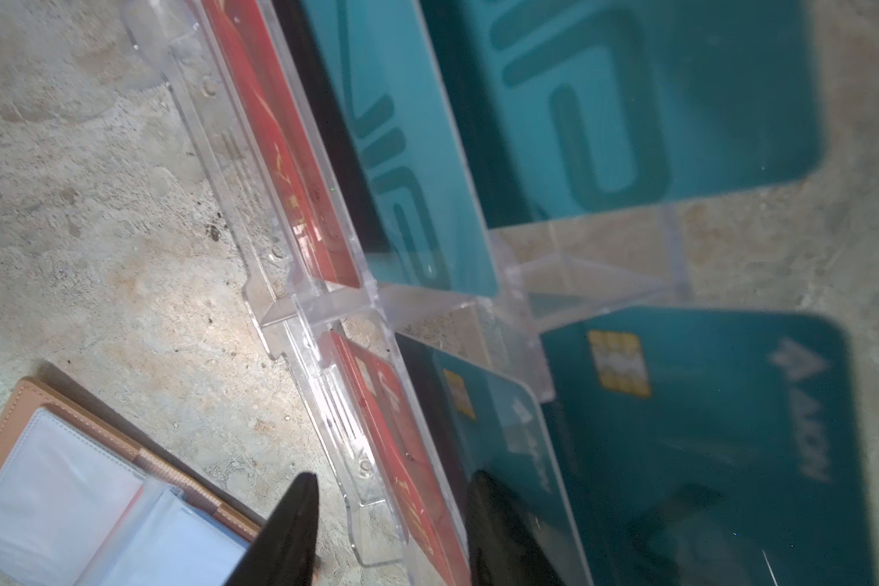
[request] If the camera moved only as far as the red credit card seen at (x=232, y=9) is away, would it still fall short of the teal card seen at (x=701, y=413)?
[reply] no
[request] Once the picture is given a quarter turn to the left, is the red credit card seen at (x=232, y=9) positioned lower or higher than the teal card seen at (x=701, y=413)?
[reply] lower
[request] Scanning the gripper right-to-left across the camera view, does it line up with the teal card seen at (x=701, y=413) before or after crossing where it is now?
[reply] before
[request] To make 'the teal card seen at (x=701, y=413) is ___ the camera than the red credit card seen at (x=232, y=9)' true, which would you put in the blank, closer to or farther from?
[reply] closer to
